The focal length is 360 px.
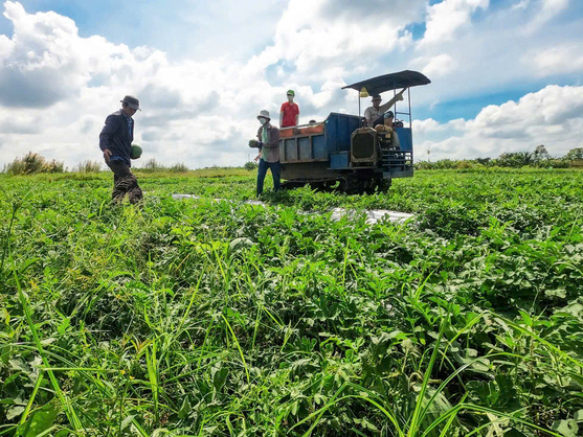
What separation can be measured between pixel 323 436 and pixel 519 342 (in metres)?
1.00

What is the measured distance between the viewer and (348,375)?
164 centimetres

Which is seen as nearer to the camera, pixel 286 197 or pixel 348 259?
pixel 348 259

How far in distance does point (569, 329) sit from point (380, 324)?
858mm

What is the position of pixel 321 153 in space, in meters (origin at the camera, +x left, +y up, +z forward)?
(-0.93, 2.05, 11.19)

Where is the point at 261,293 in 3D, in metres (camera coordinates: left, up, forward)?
(0.22, -0.53, 2.50)

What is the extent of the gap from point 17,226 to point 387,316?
436 cm

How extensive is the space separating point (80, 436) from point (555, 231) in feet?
10.9

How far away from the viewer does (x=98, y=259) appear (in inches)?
114

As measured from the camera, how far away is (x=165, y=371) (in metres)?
1.78

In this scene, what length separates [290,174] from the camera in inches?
491

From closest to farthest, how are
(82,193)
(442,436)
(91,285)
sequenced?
(442,436) → (91,285) → (82,193)

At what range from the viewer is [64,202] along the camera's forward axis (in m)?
5.83

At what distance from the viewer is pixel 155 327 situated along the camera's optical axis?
2018 millimetres

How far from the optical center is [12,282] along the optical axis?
2.51 m

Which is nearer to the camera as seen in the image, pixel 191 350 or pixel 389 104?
pixel 191 350

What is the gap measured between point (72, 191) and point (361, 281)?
7946 mm

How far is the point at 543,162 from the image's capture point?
4395 cm

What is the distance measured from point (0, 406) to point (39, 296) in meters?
1.01

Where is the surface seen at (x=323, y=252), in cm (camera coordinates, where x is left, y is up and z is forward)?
(-28, -30, 312)

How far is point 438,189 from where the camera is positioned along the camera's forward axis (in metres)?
9.48

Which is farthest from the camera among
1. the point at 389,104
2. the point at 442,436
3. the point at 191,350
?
the point at 389,104

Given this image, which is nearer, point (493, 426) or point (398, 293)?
point (493, 426)
